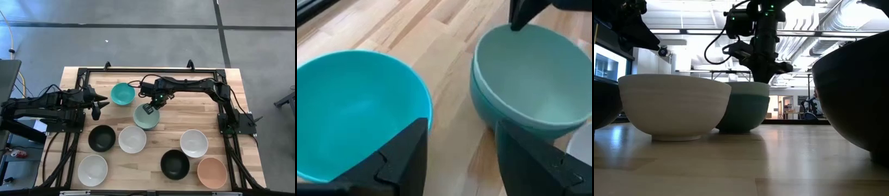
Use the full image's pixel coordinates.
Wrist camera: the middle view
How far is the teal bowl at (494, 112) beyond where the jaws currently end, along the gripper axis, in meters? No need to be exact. I'd say 0.17 meters.
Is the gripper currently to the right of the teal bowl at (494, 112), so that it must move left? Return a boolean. False
